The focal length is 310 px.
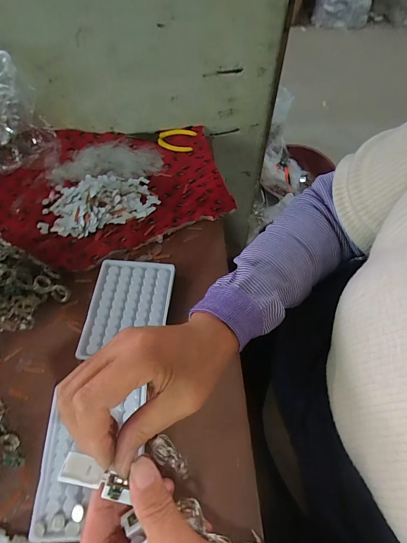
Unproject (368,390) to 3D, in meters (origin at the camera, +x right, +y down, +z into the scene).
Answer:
(0.128, 0.092, 0.234)

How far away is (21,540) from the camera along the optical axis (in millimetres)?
261

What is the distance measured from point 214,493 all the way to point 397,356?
0.664 ft

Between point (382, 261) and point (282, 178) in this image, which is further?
point (282, 178)

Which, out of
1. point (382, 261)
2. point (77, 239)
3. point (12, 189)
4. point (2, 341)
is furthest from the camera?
point (12, 189)

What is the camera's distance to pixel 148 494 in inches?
7.44

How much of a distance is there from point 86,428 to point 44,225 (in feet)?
1.158

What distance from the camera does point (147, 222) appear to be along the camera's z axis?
17.58 inches

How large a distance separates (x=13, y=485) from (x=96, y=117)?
52.5cm

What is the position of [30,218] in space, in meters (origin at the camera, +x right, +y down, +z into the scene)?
(-0.255, -0.077, 0.454)

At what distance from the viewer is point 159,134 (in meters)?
0.553

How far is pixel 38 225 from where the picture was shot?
444mm

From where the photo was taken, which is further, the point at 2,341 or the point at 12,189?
the point at 12,189

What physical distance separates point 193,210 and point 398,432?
13.99 inches

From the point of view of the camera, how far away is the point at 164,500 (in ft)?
0.618

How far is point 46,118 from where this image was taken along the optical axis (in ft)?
1.730

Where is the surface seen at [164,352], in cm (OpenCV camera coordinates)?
(-2.6, 5.3, 19.8)

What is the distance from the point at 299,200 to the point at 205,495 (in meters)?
0.320

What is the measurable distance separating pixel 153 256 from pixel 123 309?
8.8 cm

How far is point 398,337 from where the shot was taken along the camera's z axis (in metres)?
0.219

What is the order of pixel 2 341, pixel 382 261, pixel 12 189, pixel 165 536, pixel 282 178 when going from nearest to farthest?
pixel 165 536 < pixel 382 261 < pixel 2 341 < pixel 12 189 < pixel 282 178

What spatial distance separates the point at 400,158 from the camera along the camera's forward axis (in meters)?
0.263

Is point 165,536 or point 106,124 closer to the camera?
point 165,536
